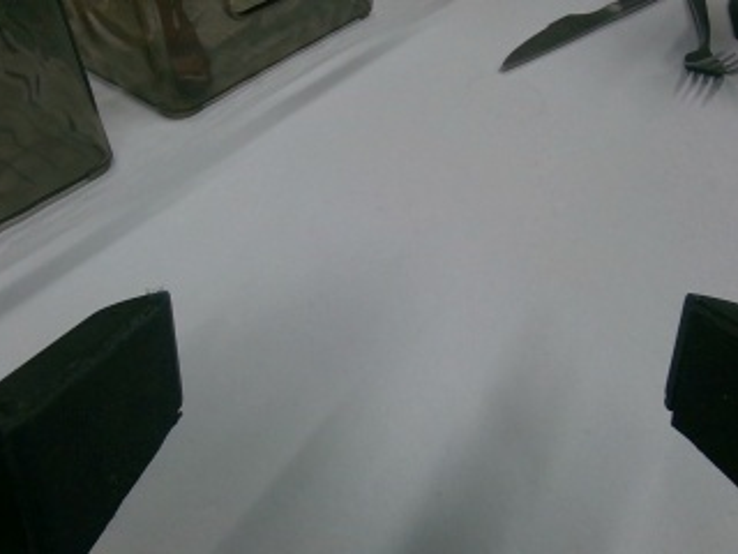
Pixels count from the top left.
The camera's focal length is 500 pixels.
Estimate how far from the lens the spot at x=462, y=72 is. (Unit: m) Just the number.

0.266

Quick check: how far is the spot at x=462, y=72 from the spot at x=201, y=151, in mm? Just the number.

144

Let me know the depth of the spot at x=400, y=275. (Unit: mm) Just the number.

176

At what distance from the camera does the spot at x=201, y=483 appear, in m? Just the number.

0.128

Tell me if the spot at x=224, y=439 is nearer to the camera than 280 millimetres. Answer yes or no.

Yes

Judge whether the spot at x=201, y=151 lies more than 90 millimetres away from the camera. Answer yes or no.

Yes

